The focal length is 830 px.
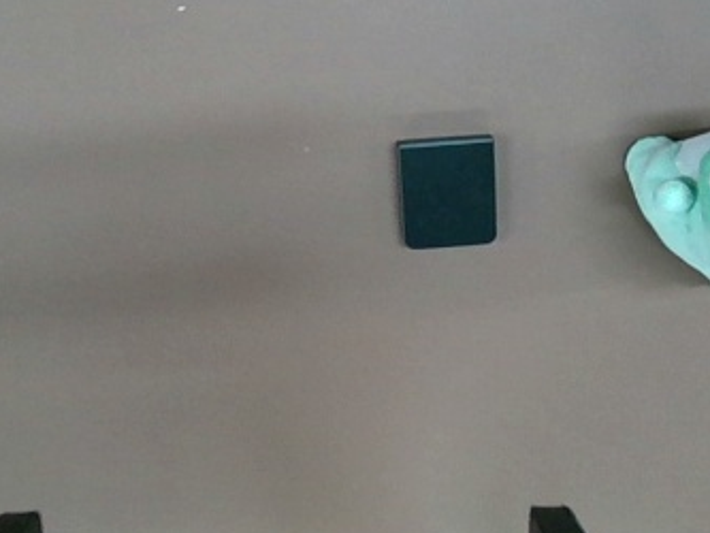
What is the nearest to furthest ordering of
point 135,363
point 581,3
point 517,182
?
point 581,3, point 517,182, point 135,363

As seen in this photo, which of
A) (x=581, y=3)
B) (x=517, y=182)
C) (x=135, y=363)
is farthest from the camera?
(x=135, y=363)

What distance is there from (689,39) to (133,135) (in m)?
0.417

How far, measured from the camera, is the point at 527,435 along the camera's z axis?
0.697m

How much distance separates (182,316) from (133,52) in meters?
0.210

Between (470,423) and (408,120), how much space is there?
0.847 feet

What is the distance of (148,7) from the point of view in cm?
58.7

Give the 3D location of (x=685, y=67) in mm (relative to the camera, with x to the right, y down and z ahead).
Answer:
(242, -146, 598)

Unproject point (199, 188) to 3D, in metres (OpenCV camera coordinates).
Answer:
(-0.120, -0.060, 0.631)

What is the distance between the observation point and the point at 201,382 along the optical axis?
683mm

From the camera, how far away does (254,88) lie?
23.86 inches

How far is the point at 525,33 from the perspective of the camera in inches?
23.32

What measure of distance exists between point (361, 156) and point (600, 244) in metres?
0.198

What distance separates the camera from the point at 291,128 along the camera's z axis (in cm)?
61.6

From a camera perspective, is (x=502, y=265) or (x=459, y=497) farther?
(x=459, y=497)

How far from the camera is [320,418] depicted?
2.275 feet

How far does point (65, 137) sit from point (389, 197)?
251mm

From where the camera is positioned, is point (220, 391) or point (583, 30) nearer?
point (583, 30)

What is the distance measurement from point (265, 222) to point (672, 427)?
1.235 feet

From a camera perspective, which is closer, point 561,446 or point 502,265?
point 502,265

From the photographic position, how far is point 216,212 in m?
0.637

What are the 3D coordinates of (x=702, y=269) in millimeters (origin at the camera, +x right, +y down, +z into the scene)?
(247, 2, 591)

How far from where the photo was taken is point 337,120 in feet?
2.014
